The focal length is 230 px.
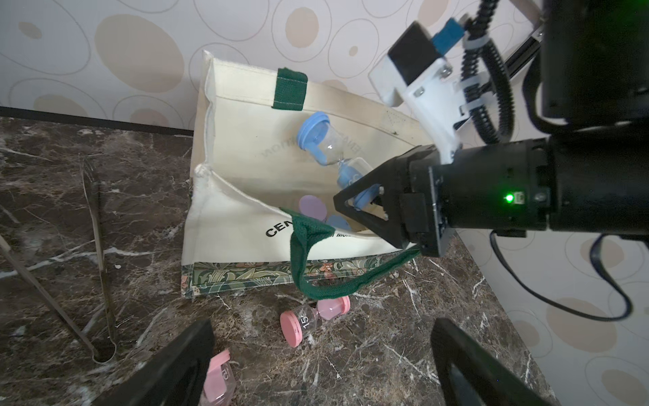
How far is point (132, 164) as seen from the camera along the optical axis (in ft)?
1.138

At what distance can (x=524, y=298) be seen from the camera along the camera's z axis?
1.915ft

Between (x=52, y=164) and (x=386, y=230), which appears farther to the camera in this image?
(x=52, y=164)

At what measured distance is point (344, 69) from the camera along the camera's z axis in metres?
0.467

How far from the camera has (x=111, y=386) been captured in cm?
22.4

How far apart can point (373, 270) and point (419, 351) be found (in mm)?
213

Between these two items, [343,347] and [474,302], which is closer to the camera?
[343,347]

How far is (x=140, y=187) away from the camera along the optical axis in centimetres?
33.5

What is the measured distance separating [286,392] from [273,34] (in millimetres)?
491

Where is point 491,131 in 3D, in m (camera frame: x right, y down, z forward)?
(0.118, -0.046, 0.157)

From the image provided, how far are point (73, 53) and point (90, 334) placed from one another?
1.129 ft

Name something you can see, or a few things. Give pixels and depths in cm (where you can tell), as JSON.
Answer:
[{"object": "blue-capped glass hourglass", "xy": [328, 149]}, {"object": "pink hourglass", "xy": [331, 309], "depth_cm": 33.6}]

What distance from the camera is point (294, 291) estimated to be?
356 mm

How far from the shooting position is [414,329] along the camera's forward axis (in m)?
0.416

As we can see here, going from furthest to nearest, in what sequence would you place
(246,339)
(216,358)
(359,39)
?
(359,39) > (246,339) > (216,358)

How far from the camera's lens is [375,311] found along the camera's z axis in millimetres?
401

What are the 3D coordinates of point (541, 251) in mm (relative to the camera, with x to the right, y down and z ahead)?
(539, 114, 556)

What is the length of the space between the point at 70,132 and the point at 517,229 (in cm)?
53.8
